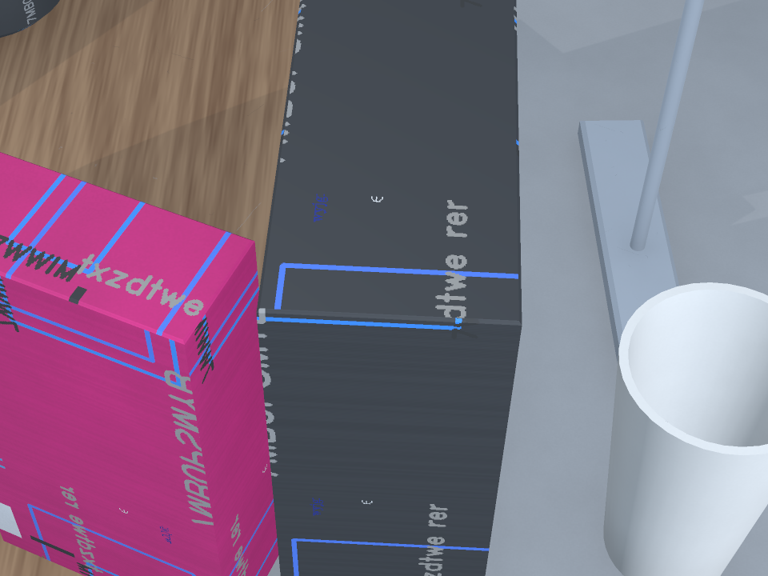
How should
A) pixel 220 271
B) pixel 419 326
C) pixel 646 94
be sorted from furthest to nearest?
1. pixel 646 94
2. pixel 220 271
3. pixel 419 326

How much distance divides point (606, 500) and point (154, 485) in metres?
0.170

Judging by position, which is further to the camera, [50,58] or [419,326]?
[50,58]

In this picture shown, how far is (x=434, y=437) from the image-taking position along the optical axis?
365mm

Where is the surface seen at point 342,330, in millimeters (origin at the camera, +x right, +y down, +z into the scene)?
(-10, 10, 332)

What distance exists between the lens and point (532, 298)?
0.591m

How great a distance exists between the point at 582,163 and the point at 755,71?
0.113 metres

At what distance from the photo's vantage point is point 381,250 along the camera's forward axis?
34.0 cm

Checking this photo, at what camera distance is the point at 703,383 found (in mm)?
485

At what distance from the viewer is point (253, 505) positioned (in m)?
0.457

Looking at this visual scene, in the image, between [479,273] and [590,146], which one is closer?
[479,273]

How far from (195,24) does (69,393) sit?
13.44 inches

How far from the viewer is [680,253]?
609mm

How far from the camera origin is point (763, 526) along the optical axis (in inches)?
20.54

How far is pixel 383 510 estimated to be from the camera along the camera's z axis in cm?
39.5

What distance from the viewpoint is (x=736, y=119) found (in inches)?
26.14

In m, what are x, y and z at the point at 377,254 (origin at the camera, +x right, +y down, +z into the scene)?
(-0.002, -0.008, 0.339)

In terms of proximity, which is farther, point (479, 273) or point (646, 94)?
point (646, 94)

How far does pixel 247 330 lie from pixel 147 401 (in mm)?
35

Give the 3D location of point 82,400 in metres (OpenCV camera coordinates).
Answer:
(-0.088, 0.033, 0.401)

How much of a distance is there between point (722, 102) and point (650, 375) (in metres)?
0.241

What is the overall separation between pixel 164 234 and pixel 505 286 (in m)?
0.100

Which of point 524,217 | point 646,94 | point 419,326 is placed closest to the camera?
point 419,326
